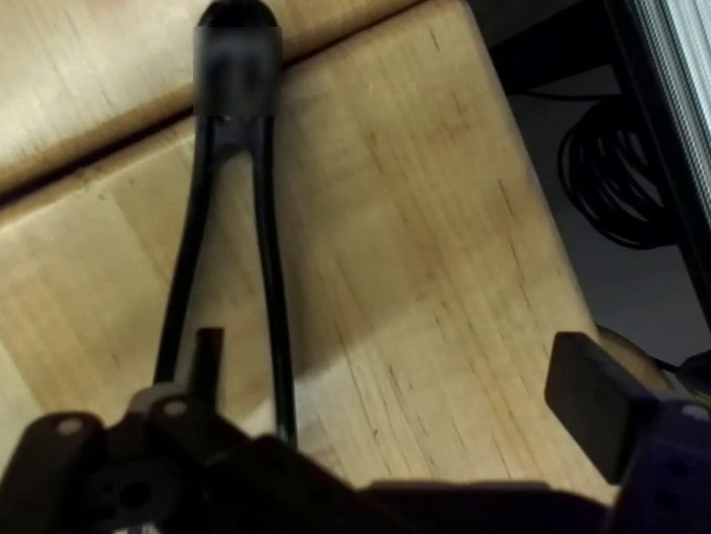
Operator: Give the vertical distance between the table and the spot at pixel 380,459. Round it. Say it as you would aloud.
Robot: Zero inches
